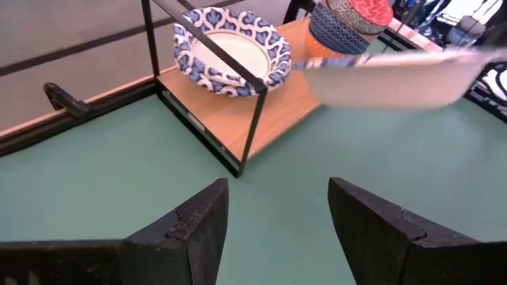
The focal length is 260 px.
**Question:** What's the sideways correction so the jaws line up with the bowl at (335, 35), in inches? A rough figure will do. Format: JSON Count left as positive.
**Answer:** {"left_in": -5}

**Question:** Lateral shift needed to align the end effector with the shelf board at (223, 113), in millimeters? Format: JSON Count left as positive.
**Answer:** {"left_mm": 61}

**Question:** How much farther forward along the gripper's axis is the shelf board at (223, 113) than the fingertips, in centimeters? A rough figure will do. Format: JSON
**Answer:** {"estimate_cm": 29}

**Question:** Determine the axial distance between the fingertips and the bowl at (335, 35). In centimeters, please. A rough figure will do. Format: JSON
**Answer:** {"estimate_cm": 37}

